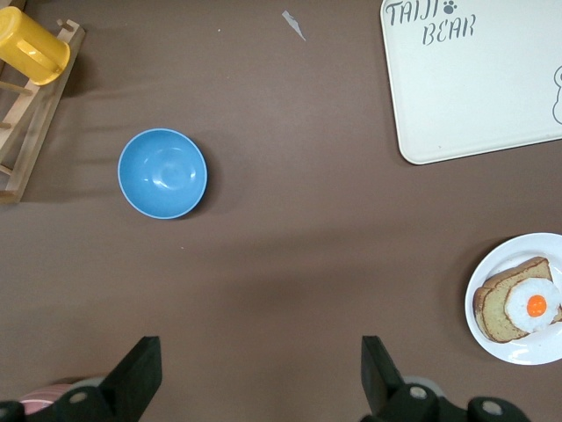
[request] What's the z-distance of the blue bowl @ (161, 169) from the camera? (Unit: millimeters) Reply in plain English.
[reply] The blue bowl @ (161, 169) sits 544 millimeters from the camera.
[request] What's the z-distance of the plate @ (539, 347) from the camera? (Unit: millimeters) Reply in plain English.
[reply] The plate @ (539, 347) sits 551 millimeters from the camera.
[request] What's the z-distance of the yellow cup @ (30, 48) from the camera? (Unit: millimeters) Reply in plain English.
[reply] The yellow cup @ (30, 48) sits 447 millimeters from the camera.
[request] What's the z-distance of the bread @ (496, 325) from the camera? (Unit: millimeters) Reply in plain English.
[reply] The bread @ (496, 325) sits 522 millimeters from the camera.
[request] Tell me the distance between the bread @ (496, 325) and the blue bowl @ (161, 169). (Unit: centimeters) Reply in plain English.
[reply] The 3D distance between the bread @ (496, 325) and the blue bowl @ (161, 169) comes to 58.0 centimeters.
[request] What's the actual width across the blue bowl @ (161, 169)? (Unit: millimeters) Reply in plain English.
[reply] The real width of the blue bowl @ (161, 169) is roughly 130 millimeters.
